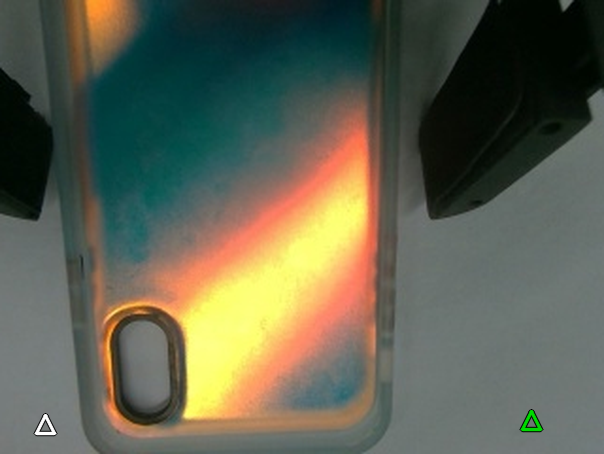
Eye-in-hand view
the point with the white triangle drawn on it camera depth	11.1 cm.
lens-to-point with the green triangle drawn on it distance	11.9 cm.
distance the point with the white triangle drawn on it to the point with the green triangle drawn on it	13.8 cm.
